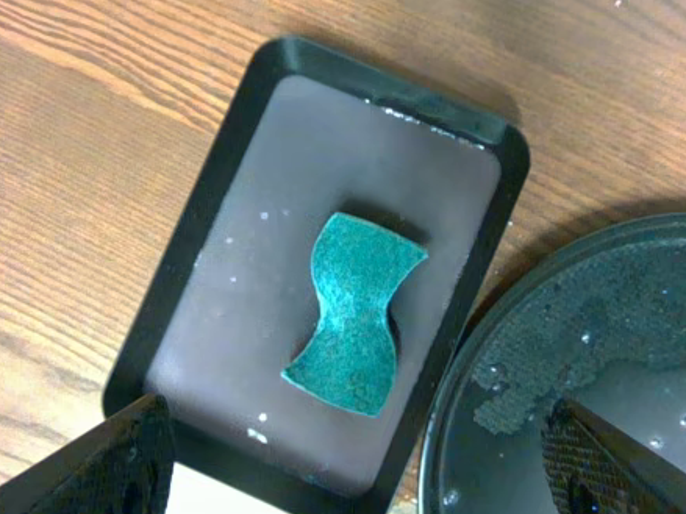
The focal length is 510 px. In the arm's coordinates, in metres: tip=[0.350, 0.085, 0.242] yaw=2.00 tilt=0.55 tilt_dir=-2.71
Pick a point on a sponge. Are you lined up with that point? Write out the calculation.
Sponge: at (363, 260)
Going straight down, the gripper lands at: (356, 330)
Offset right in the image ≈ 0.004 m
Offset up in the image ≈ 0.044 m
Image right, in the arm's axes = (cos(yaw), sin(yaw)) = (cos(2.00), sin(2.00)) = (-0.416, 0.909)
Image up, in the arm's axes = (-sin(yaw), cos(yaw)) = (-0.909, -0.416)
Move = offset right · image right + offset up · image up = 0.004 · (-0.416, 0.909) + 0.044 · (-0.909, -0.416) = (-0.042, -0.015) m
Goal = tip + move = (0.350, 0.085) + (-0.042, -0.015) = (0.308, 0.070) m
Distance to move = √((-0.042)² + (-0.015)²) = 0.045 m
Lined up (within 0.02 m)? 0.045 ≥ 0.02, so no
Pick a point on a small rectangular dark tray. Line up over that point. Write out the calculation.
Small rectangular dark tray: at (289, 57)
Going straight down, the gripper lands at: (356, 330)
Offset right in the image ≈ -0.048 m
Offset up in the image ≈ 0.185 m
Image right, in the arm's axes = (cos(yaw), sin(yaw)) = (cos(2.00), sin(2.00)) = (-0.416, 0.909)
Image up, in the arm's axes = (-sin(yaw), cos(yaw)) = (-0.909, -0.416)
Move = offset right · image right + offset up · image up = -0.048 · (-0.416, 0.909) + 0.185 · (-0.909, -0.416) = (-0.148, -0.121) m
Goal = tip + move = (0.350, 0.085) + (-0.148, -0.121) = (0.202, -0.036) m
Distance to move = √((-0.148)² + (-0.121)²) = 0.191 m
Lined up to begin with (within 0.02 m)? 0.191 ≥ 0.02, so no
